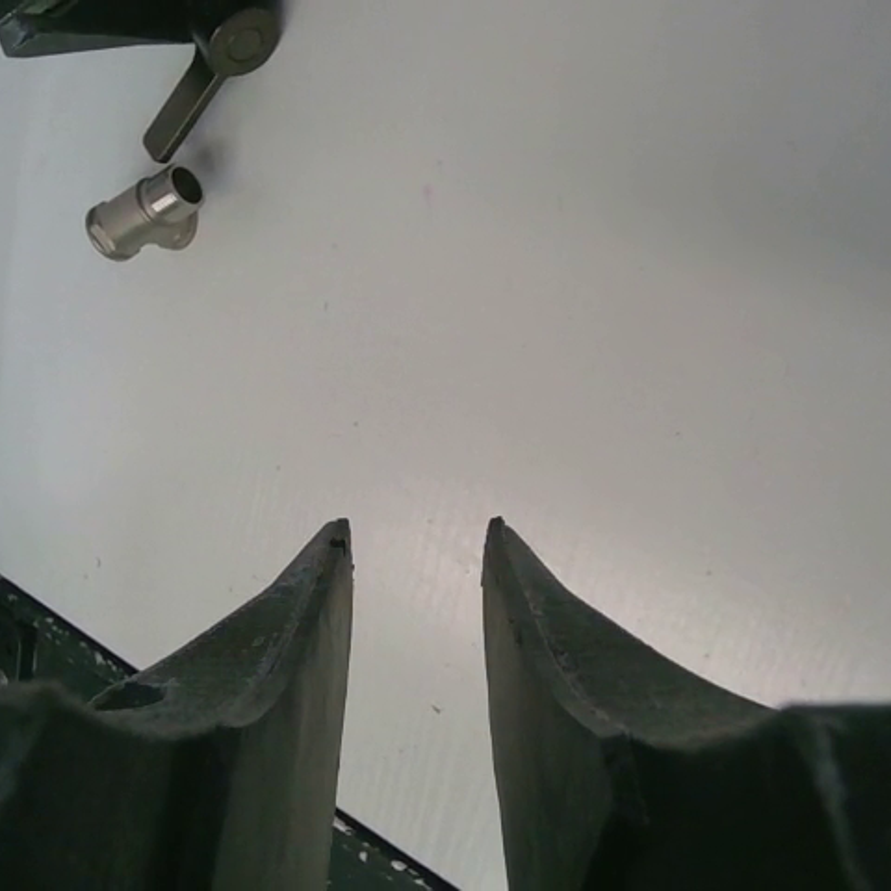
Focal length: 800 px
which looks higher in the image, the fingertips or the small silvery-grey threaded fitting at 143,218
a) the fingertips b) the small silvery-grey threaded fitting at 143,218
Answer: b) the small silvery-grey threaded fitting at 143,218
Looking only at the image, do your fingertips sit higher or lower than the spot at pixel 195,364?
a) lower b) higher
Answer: a) lower
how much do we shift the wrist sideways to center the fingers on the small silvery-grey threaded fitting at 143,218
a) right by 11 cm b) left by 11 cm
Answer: b) left by 11 cm
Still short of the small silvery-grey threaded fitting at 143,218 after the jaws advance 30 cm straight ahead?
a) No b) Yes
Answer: a) No
